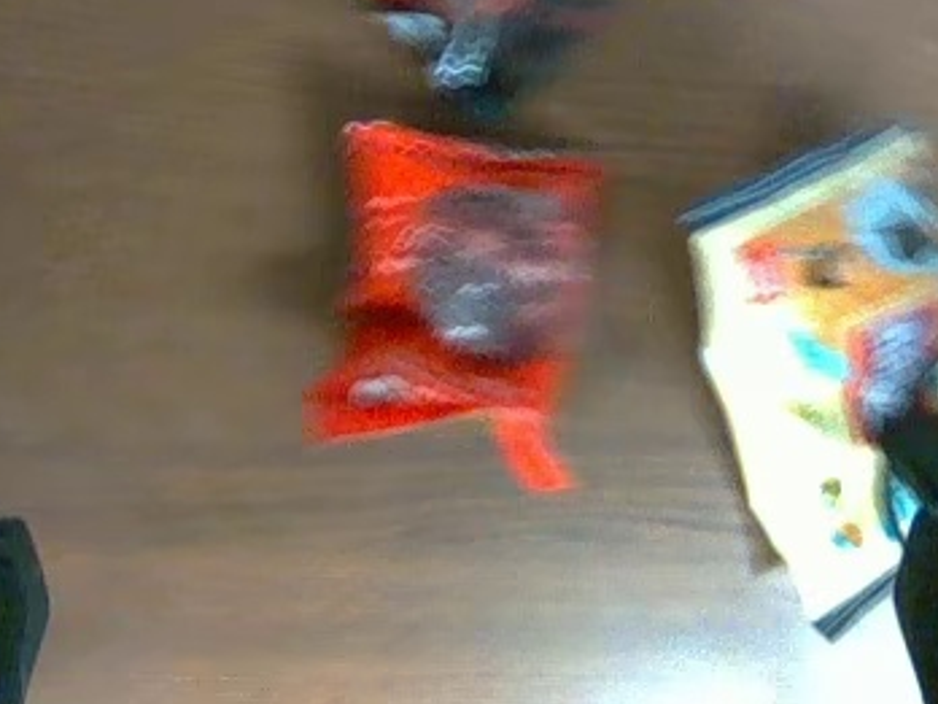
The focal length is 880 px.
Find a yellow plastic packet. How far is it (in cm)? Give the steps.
Location: (818, 241)
Edge pixels: (796, 161), (885, 588)
Apparent size = sqrt((885 - 796)**2 + (588 - 161)**2) = 436 px
Real size ~ 21.6 cm
Depth = focal length * real size / apparent size = 880 * 21.6 / 436 = 43.6 cm
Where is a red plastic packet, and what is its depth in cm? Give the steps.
Location: (464, 300)
Edge pixels: (442, 419), (480, 147)
Apparent size = sqrt((480 - 442)**2 + (419 - 147)**2) = 275 px
Real size ~ 11.2 cm
Depth = focal length * real size / apparent size = 880 * 11.2 / 275 = 35.8 cm
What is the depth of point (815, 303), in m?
0.417
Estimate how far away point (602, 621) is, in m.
0.406
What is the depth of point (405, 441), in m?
0.389
